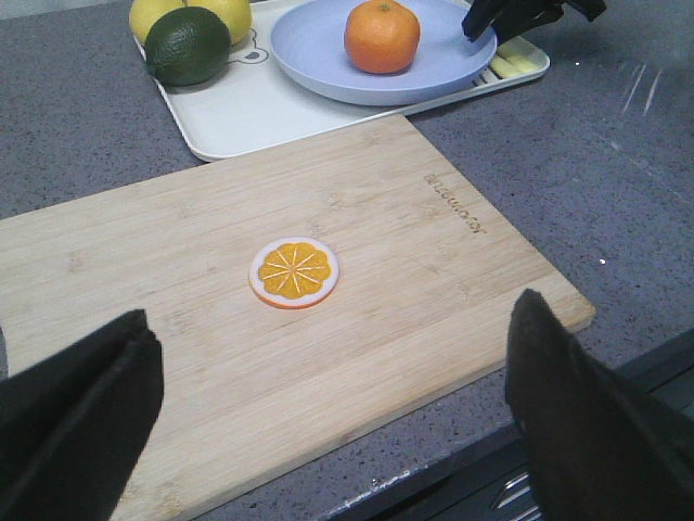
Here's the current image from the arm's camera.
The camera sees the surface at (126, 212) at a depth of 37.6 centimeters.
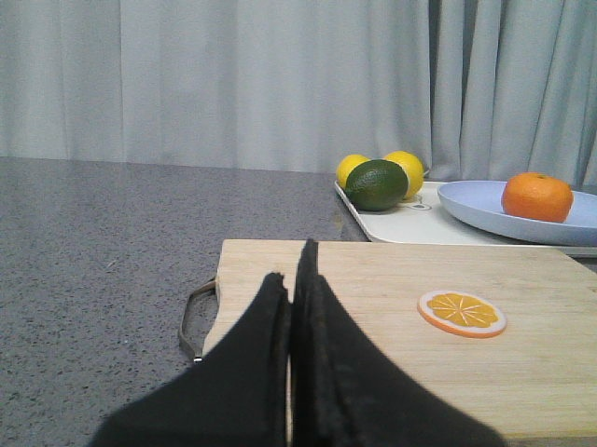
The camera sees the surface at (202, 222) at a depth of 51.5 centimeters.
